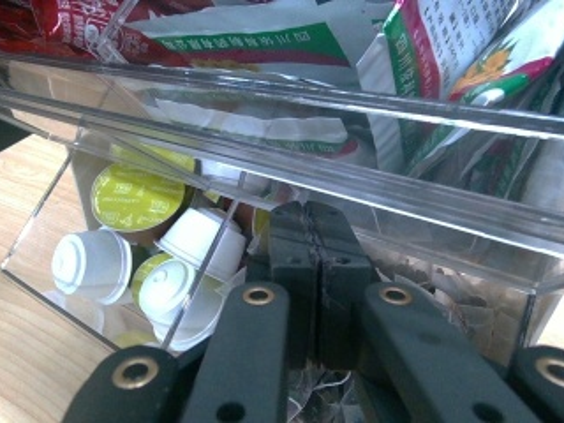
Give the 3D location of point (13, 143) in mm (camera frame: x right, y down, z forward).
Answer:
(-378, -95, 523)

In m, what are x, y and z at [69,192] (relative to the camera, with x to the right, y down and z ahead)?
(-0.136, -0.012, 0.240)

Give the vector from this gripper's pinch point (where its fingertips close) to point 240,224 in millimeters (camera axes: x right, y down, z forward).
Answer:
(-29, 1, 102)

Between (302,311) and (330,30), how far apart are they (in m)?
0.069

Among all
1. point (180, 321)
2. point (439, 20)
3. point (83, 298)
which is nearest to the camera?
point (439, 20)

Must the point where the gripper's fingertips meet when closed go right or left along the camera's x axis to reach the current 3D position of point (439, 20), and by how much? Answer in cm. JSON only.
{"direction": "right", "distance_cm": 3.3}

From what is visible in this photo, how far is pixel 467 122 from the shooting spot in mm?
64

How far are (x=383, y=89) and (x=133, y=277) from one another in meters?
0.202

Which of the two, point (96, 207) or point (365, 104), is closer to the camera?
point (365, 104)

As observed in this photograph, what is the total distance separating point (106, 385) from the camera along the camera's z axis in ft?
0.172

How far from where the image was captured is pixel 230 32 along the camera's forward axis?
0.105 m

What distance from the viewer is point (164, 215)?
0.686 feet

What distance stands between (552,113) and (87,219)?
0.245 metres

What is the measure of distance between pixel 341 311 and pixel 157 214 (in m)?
0.153

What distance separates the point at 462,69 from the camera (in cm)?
10.9

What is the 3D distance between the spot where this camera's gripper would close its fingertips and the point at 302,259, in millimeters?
32

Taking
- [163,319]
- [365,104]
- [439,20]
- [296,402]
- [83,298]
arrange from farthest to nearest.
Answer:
[83,298], [163,319], [296,402], [439,20], [365,104]

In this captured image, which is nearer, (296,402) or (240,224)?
(296,402)

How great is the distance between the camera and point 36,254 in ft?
0.744

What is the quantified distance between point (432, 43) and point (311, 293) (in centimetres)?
6.8

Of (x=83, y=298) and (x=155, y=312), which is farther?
(x=83, y=298)

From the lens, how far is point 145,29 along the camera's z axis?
4.46 inches

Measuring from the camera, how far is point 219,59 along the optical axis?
117 millimetres

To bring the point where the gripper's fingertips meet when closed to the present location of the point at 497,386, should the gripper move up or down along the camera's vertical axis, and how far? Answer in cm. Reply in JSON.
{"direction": "down", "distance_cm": 1.7}

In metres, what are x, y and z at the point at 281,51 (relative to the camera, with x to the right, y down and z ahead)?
(0.000, -0.045, 0.107)

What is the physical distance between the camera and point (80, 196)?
9.63 inches
